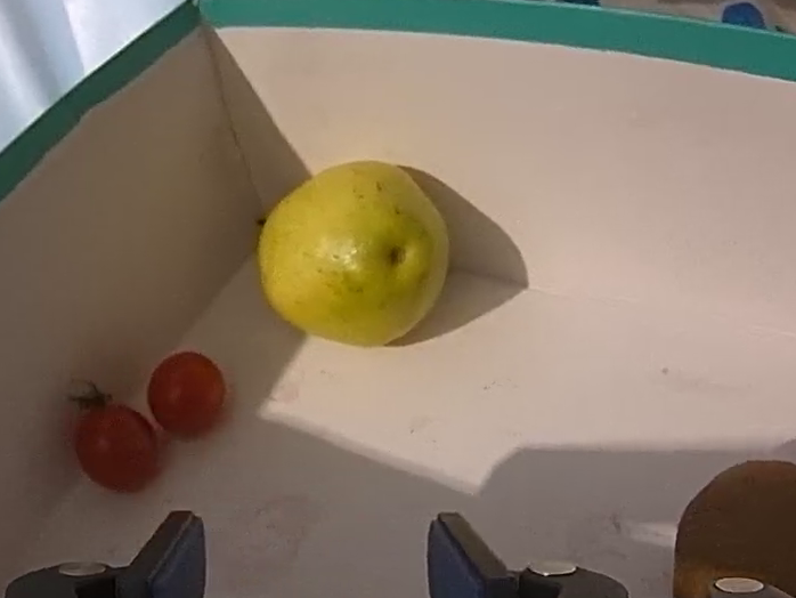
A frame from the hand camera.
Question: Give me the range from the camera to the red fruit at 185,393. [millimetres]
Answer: about 275 millimetres

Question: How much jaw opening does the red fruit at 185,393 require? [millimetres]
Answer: about 26 millimetres

